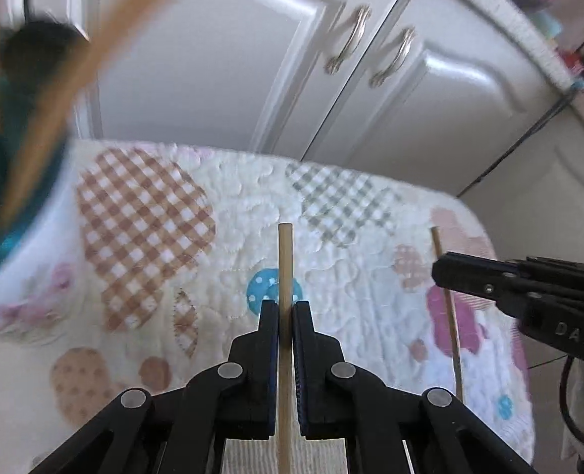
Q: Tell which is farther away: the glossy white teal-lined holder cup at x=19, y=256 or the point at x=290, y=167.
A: The point at x=290, y=167.
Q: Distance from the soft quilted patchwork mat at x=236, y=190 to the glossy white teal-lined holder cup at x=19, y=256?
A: About 188 millimetres.
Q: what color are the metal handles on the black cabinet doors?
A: Silver, but the doors are white.
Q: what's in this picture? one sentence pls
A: A black gripper is over a patterned patchwork mat with thin wooden sticks and part of a white and teal container in view, and white cabinet doors behind.
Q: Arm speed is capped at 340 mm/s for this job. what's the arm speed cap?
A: The arm speed is capped at 340 mm/s.
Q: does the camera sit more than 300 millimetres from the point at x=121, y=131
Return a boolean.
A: True
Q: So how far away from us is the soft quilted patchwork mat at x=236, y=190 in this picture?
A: About 249 millimetres.
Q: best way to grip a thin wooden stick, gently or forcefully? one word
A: Gently
